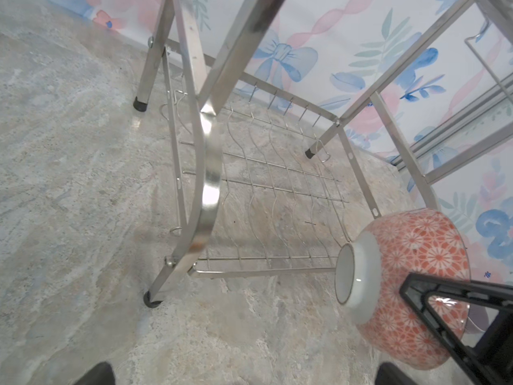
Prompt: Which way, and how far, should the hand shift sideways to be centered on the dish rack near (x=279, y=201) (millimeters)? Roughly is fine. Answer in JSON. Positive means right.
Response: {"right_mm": 53}

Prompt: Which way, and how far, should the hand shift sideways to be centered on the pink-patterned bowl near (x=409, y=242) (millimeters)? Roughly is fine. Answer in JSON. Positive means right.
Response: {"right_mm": 113}

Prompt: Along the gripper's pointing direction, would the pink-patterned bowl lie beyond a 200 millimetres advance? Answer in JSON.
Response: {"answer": false}

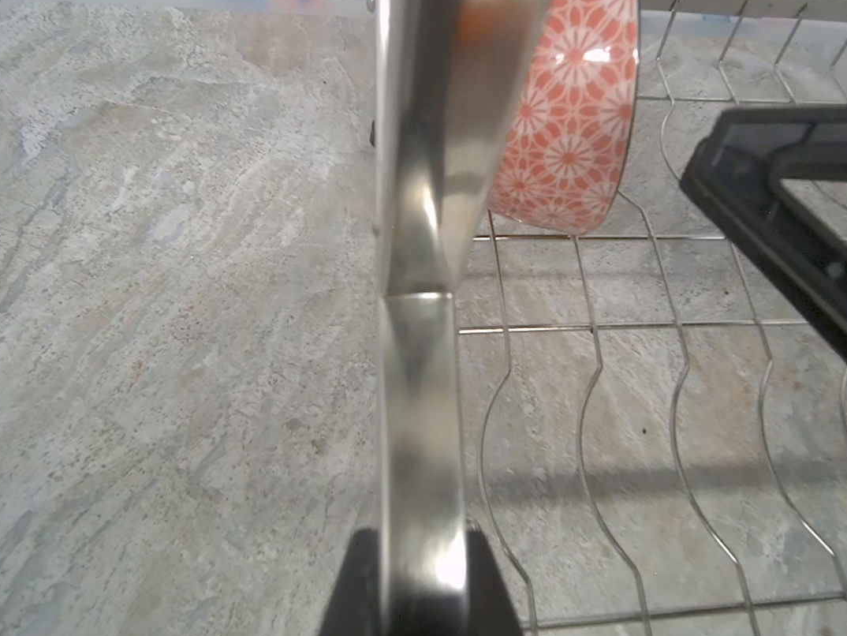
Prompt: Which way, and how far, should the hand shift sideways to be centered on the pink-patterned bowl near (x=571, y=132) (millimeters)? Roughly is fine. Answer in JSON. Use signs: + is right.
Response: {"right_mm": 41}

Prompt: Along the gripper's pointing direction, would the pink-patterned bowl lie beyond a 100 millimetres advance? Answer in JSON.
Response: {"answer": false}

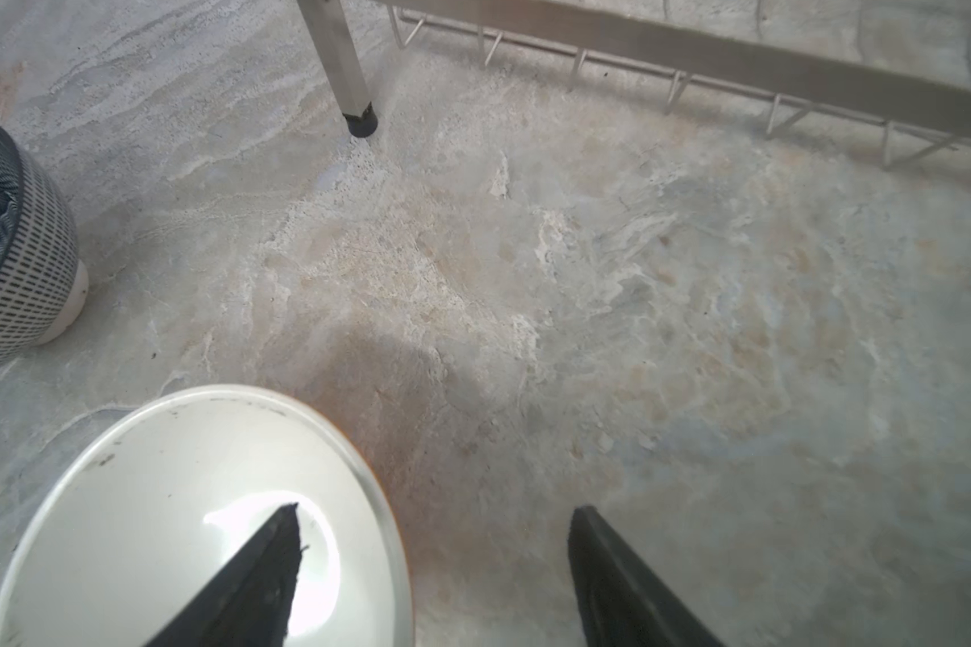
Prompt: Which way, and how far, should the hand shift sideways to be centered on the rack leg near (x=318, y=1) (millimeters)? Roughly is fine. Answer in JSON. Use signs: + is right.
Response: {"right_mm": -42}

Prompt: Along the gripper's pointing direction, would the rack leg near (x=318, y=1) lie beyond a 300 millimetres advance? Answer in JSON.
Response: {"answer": false}

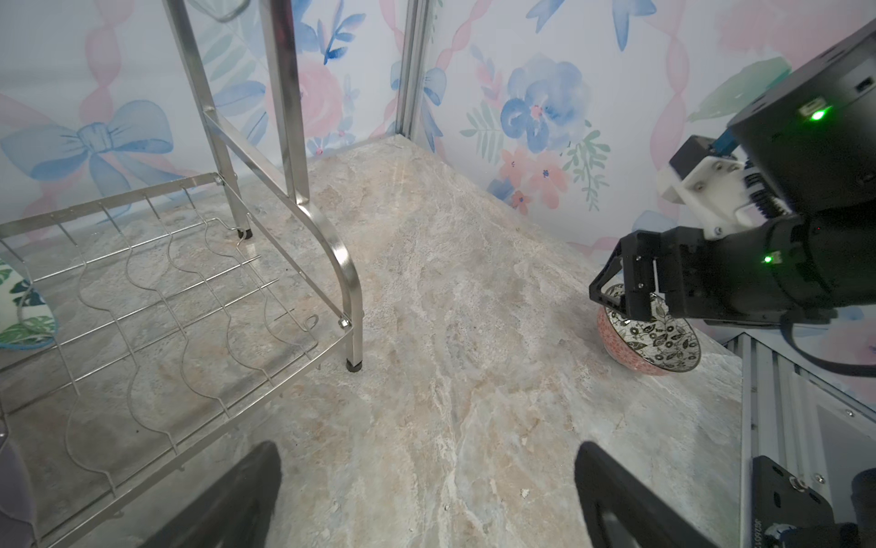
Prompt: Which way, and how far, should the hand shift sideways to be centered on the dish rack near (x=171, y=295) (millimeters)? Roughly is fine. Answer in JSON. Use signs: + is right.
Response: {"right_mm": -276}

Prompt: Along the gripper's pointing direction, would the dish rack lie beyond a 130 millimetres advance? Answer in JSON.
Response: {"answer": true}

